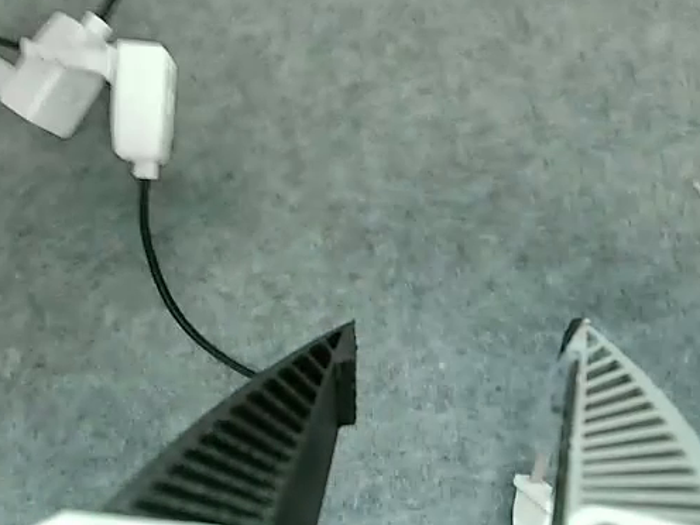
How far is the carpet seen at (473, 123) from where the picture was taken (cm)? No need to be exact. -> 27 cm
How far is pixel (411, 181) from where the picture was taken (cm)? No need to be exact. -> 28 cm
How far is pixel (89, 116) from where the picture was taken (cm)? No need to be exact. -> 31 cm
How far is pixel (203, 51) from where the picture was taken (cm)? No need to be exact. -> 30 cm
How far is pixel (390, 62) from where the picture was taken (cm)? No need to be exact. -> 28 cm
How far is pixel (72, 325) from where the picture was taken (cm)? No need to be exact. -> 30 cm
